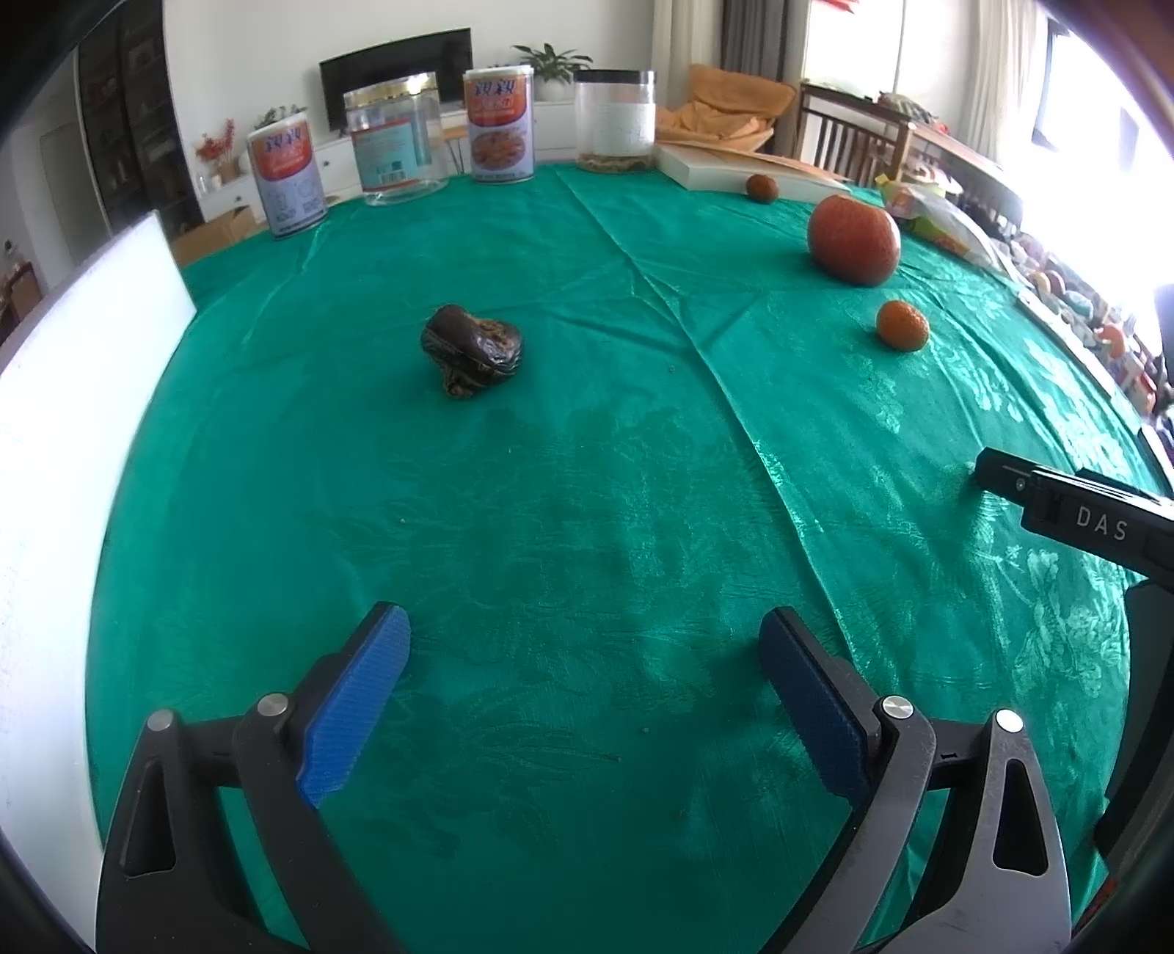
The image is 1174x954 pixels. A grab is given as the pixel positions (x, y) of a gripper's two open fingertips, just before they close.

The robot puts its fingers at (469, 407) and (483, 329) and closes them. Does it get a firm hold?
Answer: Yes

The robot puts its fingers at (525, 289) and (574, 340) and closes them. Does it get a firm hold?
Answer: No

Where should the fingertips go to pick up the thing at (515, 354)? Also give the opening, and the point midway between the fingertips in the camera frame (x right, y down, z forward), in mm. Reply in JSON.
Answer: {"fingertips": [[412, 382], [542, 346]], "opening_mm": 53, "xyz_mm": [-40, -47, 168]}

